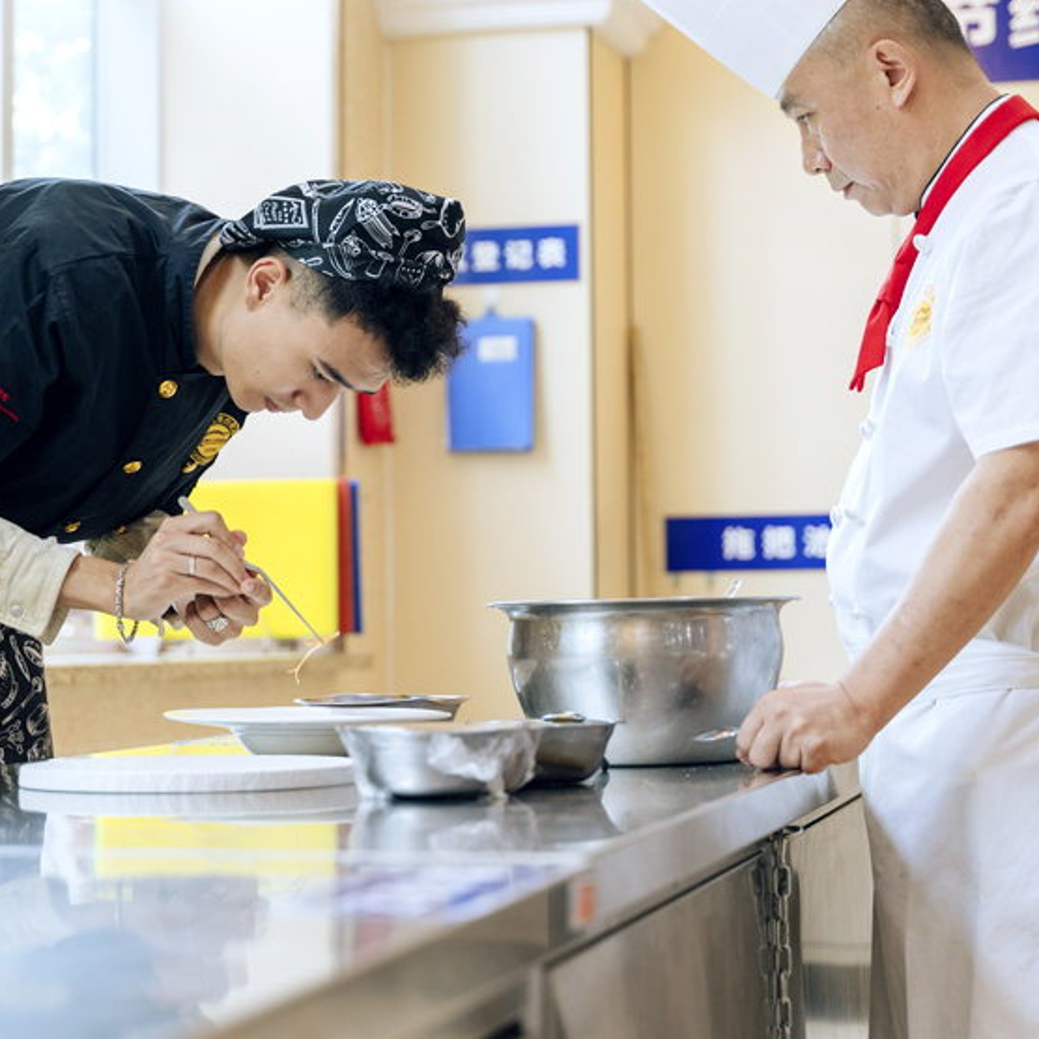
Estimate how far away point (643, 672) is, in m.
1.435
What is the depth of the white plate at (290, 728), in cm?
143.1
